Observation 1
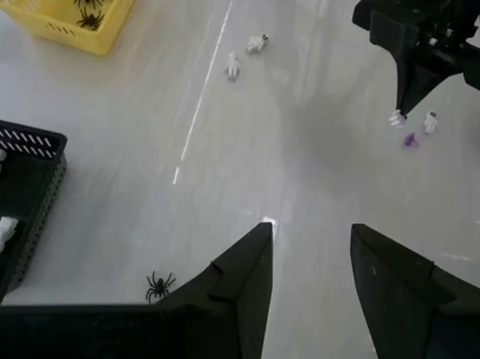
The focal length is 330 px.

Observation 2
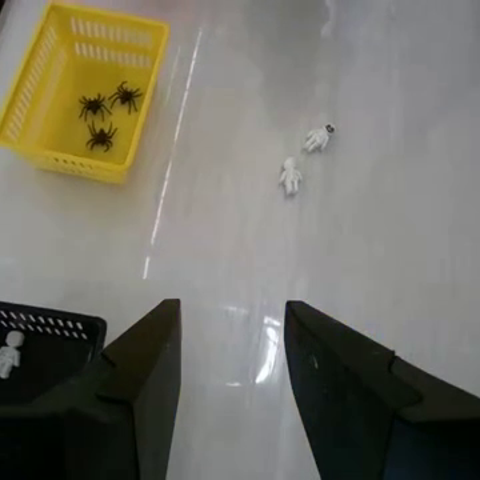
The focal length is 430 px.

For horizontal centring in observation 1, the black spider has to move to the right.
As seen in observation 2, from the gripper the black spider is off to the left.
